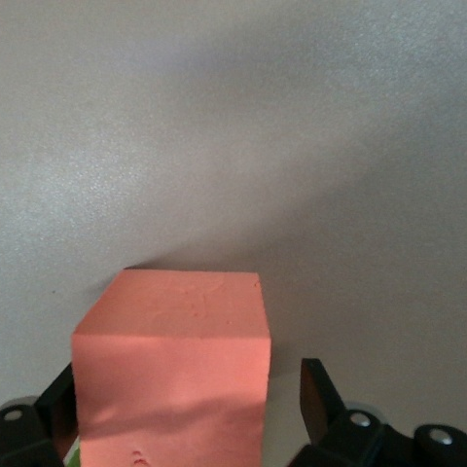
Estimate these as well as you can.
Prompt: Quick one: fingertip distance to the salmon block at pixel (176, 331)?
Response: 5 centimeters away.

